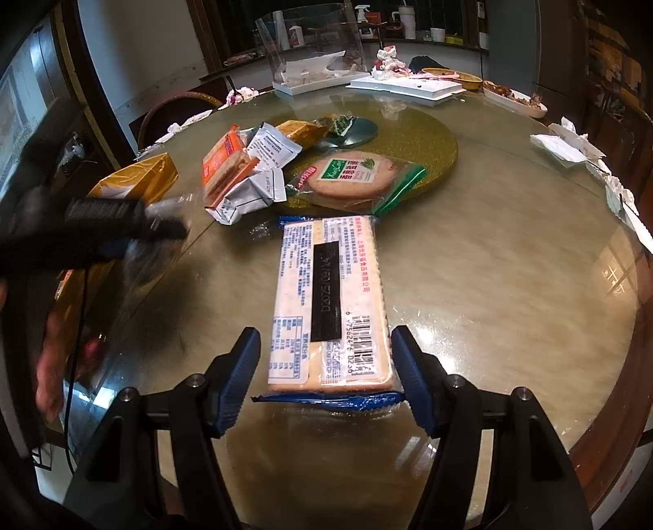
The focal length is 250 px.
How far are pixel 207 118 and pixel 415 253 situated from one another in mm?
706

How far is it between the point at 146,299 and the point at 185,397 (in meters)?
0.197

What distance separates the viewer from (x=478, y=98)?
42.0cm

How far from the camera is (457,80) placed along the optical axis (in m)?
0.454

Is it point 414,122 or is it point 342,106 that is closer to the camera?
point 414,122

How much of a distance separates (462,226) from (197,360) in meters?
0.250

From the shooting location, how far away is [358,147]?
0.269 meters

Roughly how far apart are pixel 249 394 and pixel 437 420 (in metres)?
0.127

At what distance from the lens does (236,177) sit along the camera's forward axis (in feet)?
0.665

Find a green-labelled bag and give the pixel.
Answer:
(351,177)

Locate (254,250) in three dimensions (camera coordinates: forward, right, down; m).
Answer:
(0.224, -0.064, -0.016)

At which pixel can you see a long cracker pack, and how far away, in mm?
(329, 302), 129 mm

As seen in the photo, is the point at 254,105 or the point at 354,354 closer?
the point at 354,354

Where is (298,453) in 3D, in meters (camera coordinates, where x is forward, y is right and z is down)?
(0.121, -0.015, 0.112)

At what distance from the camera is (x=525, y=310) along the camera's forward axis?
144 millimetres

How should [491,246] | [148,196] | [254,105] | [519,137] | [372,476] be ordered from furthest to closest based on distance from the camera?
[254,105] → [519,137] → [148,196] → [491,246] → [372,476]

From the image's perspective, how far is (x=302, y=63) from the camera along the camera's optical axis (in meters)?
0.444

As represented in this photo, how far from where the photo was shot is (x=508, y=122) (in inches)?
13.11

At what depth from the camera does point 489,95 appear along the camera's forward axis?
42.8 cm
